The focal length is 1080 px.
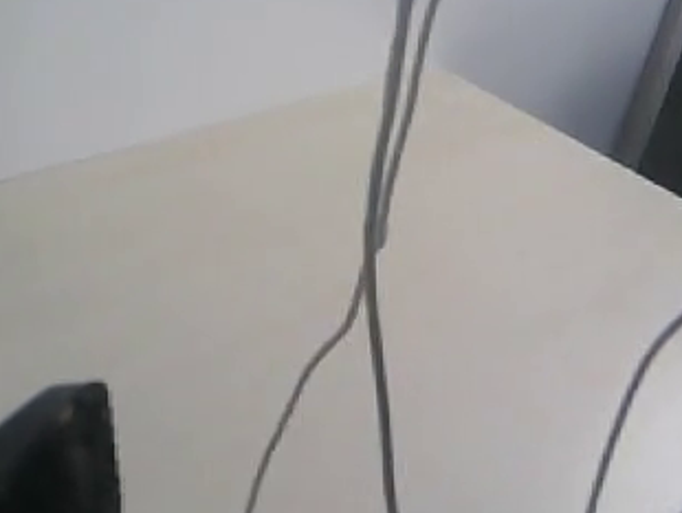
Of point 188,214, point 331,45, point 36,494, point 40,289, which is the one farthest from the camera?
point 331,45

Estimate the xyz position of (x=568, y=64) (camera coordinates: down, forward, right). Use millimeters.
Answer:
(-247, 1372, 295)

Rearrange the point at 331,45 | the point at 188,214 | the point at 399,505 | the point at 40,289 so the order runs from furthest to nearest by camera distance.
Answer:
1. the point at 331,45
2. the point at 188,214
3. the point at 40,289
4. the point at 399,505

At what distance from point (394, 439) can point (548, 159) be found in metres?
0.440

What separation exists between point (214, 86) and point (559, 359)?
0.361m

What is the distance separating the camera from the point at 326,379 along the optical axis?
68.4 cm

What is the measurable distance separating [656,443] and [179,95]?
448 mm

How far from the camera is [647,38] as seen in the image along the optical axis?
1516 millimetres

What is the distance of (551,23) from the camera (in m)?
1.278

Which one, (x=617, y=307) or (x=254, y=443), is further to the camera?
(x=617, y=307)

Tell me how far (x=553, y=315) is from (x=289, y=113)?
32.5 centimetres

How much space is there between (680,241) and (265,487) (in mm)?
489

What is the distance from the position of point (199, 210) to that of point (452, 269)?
0.195 m

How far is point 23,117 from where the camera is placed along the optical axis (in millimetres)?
767

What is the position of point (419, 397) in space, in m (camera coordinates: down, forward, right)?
(0.088, 0.687, 0.049)

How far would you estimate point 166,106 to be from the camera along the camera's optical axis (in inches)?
33.95

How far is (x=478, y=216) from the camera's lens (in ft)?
2.924

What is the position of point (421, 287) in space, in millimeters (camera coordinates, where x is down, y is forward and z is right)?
(22, 789, 59)

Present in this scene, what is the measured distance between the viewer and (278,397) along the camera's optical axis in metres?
0.662

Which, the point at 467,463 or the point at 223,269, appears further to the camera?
the point at 223,269

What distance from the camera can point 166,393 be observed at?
647 millimetres

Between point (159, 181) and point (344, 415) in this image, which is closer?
point (344, 415)

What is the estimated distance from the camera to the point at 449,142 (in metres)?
1.001
